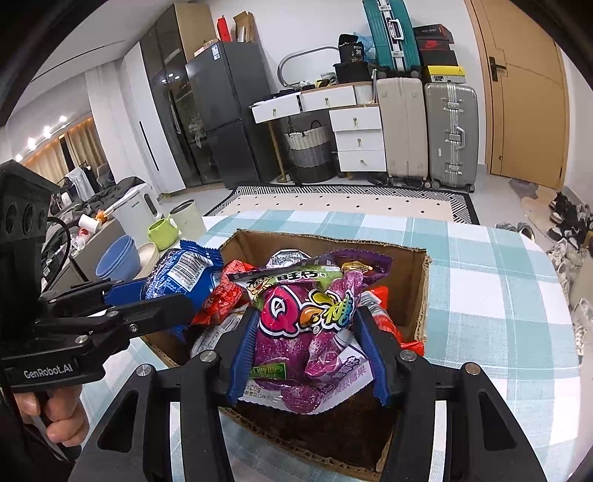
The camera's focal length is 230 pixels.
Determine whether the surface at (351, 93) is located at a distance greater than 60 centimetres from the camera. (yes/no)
yes
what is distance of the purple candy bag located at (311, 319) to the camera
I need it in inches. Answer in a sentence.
The depth of the purple candy bag located at (311, 319) is 4.0 inches.
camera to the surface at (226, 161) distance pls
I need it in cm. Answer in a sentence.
From the viewpoint of this photo, the surface at (226, 161) is 233.1 centimetres away.
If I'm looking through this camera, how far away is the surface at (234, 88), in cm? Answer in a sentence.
From the lens, the surface at (234, 88) is about 167.7 centimetres away.
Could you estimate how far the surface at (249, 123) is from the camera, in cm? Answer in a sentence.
Measured from the camera, the surface at (249, 123) is 194.7 centimetres away.
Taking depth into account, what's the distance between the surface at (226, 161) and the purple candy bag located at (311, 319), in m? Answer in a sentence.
The segment joining the surface at (226, 161) and the purple candy bag located at (311, 319) has a length of 2.665 metres.
